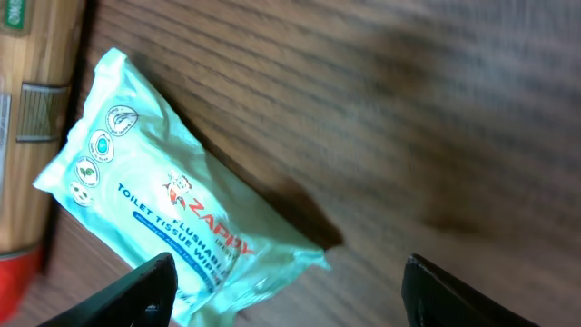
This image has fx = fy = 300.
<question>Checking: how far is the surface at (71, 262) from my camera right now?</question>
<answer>19.3 cm</answer>
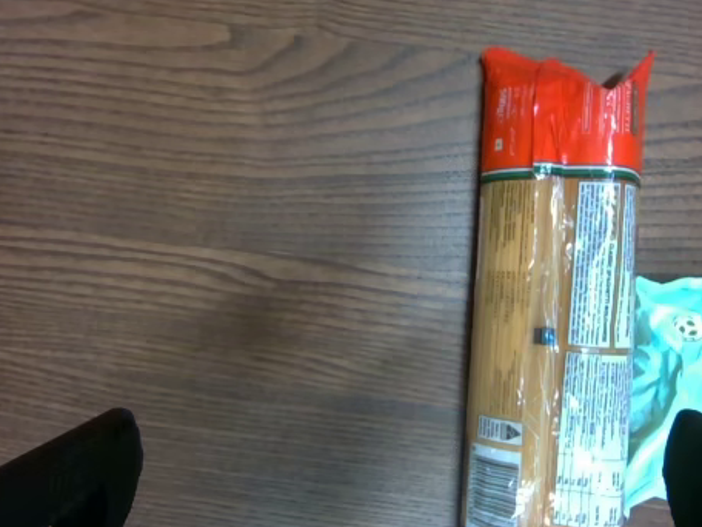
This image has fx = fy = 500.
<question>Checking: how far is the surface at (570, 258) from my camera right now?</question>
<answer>22.1 cm</answer>
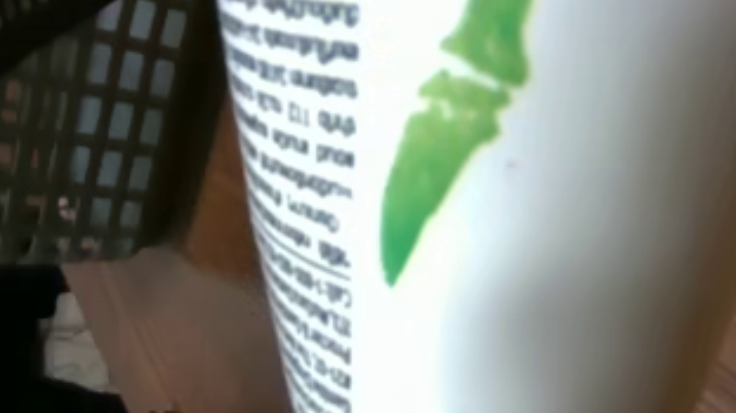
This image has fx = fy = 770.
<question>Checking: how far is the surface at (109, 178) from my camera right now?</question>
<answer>61.0 cm</answer>
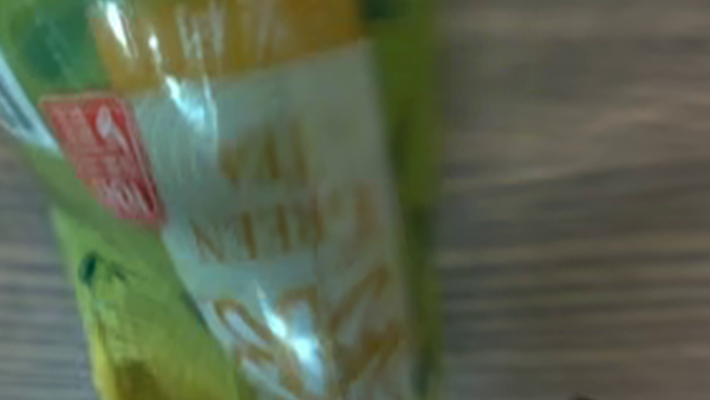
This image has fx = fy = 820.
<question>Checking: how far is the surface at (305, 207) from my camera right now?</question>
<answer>9.4 cm</answer>
